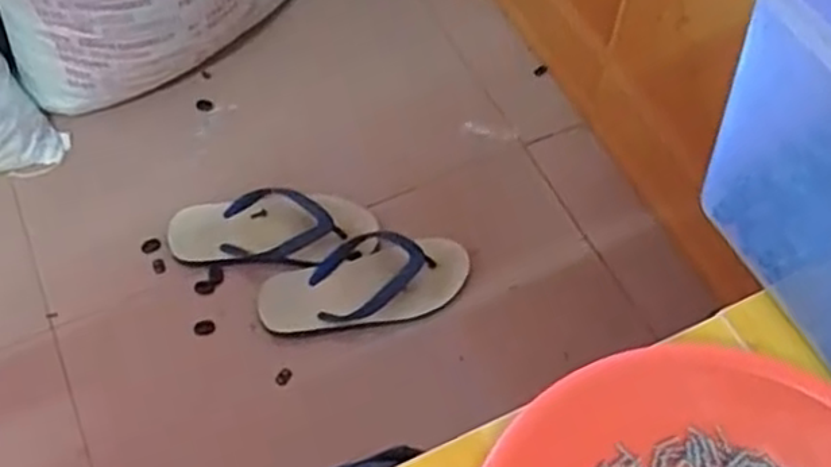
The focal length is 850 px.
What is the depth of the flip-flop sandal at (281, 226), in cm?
99.4
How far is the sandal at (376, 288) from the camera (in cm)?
95.5
